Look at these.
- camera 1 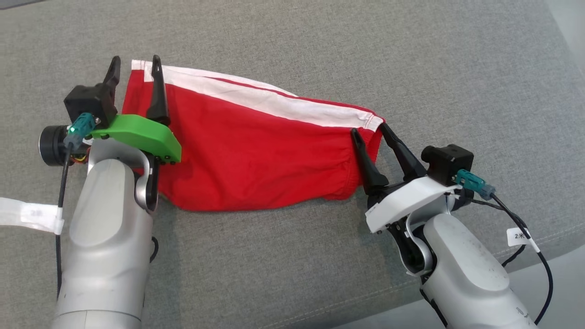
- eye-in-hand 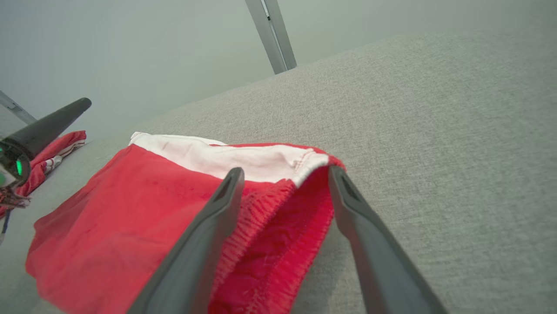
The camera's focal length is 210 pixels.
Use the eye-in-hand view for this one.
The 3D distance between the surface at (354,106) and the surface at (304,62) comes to 0.494 metres.
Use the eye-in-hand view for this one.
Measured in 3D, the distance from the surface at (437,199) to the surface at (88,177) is 0.420 metres.
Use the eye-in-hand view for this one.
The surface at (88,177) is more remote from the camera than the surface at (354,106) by 0.108 metres.
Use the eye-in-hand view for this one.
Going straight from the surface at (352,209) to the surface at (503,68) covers 0.212 metres.
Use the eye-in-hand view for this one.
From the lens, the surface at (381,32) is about 0.568 metres away.
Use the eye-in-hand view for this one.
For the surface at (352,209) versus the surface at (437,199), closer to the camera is the surface at (352,209).
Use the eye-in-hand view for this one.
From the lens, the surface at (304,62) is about 0.639 metres away.
